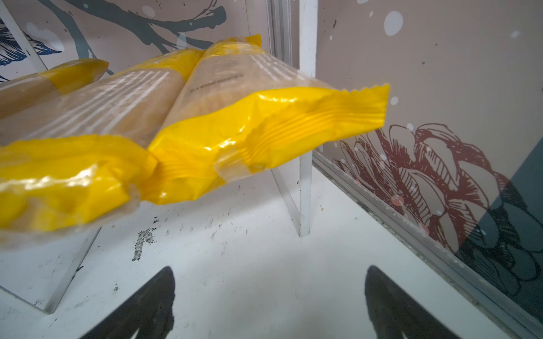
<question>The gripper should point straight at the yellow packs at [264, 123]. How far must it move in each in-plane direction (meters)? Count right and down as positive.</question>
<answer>[-0.001, -0.070]</answer>
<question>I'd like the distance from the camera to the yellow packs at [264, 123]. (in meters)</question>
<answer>0.066</answer>
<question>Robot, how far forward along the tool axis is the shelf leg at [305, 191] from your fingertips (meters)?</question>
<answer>0.101</answer>
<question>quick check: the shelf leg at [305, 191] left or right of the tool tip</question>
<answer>right</answer>
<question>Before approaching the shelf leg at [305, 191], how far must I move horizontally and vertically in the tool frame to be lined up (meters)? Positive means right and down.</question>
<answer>[0.037, 0.020]</answer>
